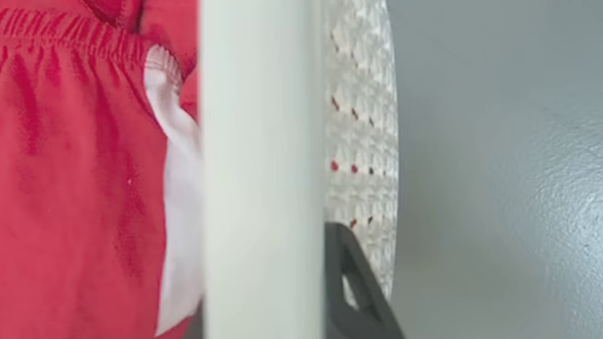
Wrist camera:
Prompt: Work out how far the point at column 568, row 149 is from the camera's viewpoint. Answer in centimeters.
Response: around 17 centimeters

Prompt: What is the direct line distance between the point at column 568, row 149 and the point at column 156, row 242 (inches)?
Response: around 5 inches

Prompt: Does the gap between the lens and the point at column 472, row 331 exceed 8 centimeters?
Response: yes

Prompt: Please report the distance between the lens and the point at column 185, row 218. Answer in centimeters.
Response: around 15 centimeters

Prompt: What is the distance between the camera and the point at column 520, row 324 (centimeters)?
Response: around 18 centimeters

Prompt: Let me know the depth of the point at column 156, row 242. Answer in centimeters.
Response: around 15 centimeters

